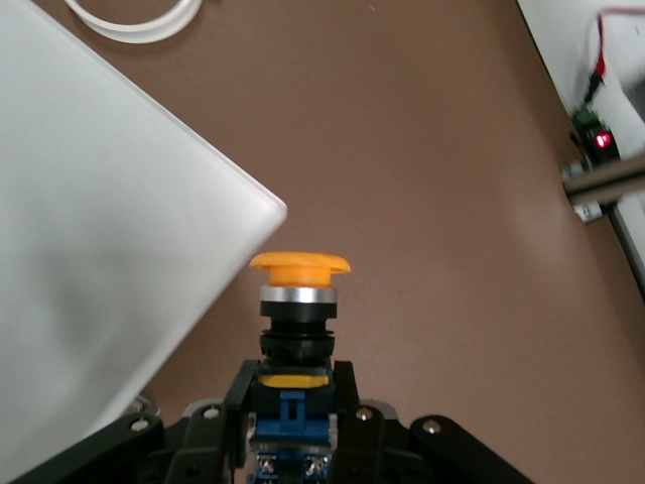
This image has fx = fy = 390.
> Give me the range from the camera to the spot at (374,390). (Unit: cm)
That's 45.5 cm.
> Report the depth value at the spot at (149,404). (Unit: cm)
The spot at (149,404) sits about 41.6 cm away.
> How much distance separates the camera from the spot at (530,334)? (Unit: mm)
The camera is 484 mm from the spot at (530,334).
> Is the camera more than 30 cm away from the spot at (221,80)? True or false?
true
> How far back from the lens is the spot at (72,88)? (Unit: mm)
The depth is 253 mm.
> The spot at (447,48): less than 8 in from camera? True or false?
false
